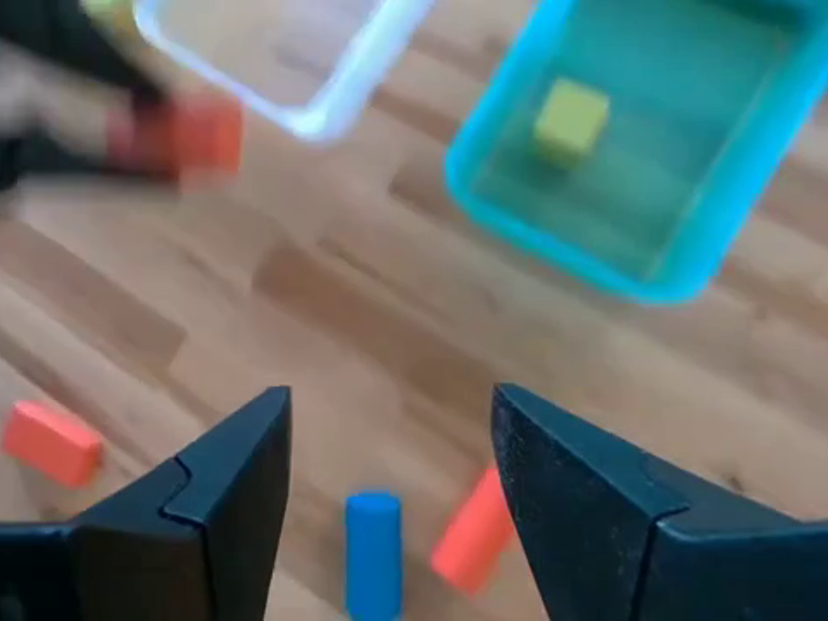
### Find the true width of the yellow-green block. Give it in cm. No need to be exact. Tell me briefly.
Looks like 3 cm.

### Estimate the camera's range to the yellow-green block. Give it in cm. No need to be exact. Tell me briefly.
Approximately 29 cm.

